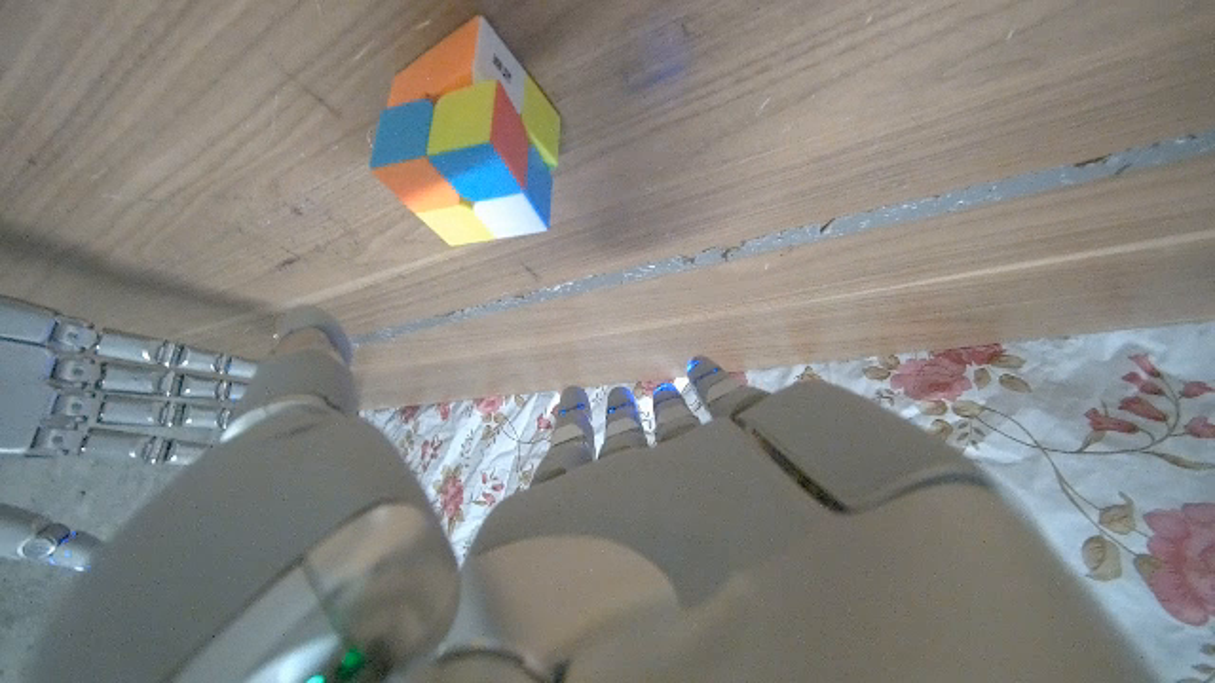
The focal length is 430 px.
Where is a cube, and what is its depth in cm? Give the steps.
Position in the image: (479, 135)
Opposite edges: (427, 154), (524, 131)
Size in the image = √((524 - 427)² + (154 - 131)²) = 100 px
True size ≈ 3.4 cm
Depth = focal length · true size / size in the image = 430 · 3.4 / 100 = 14.6 cm
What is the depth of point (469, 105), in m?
0.144
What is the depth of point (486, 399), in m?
0.688
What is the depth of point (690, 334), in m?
0.407
